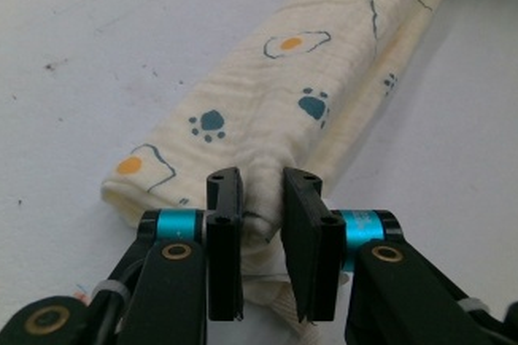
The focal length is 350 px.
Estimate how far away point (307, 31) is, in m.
0.16
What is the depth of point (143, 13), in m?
0.23
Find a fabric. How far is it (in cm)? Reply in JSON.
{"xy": [277, 113], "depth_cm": 12.0}
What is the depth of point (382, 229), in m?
0.08
